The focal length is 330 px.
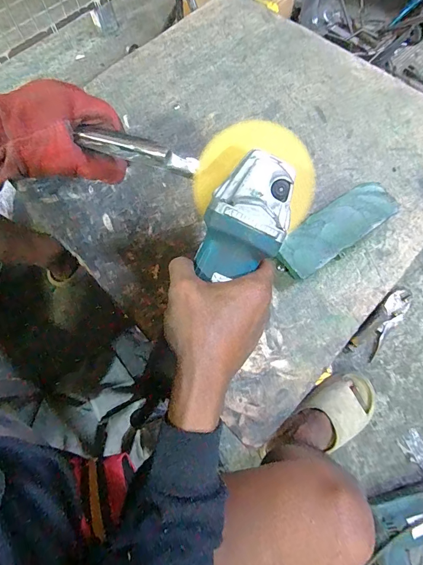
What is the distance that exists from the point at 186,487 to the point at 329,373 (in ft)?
2.247

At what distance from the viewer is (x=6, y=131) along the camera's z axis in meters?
0.290

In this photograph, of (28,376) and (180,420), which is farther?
(28,376)

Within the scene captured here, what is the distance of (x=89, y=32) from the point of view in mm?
1234

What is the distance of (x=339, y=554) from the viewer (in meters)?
0.279

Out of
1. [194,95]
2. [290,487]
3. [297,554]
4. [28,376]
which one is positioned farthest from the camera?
[28,376]

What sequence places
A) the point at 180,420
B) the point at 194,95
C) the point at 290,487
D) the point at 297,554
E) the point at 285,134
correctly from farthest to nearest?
1. the point at 194,95
2. the point at 285,134
3. the point at 290,487
4. the point at 297,554
5. the point at 180,420

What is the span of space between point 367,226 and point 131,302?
1.092 feet

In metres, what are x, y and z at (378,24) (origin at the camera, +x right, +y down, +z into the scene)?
(0.616, -0.955, 1.181)

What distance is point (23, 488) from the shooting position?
364 mm

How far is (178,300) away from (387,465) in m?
0.781

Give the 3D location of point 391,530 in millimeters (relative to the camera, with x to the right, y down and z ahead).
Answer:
(353, 484, 705)

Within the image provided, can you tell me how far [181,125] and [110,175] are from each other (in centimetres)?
23.5

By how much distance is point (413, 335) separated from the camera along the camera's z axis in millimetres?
877

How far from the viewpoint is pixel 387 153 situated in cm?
52.0

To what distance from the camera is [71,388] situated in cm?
81.7

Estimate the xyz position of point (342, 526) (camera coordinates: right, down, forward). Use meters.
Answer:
(0.105, 0.194, 0.286)

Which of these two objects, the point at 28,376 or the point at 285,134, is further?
the point at 28,376

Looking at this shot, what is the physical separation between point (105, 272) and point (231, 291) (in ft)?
0.838

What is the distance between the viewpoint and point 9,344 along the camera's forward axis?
845mm

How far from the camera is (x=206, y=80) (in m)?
0.574

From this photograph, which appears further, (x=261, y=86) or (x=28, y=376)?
(x=28, y=376)

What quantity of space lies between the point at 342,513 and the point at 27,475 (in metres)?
0.316
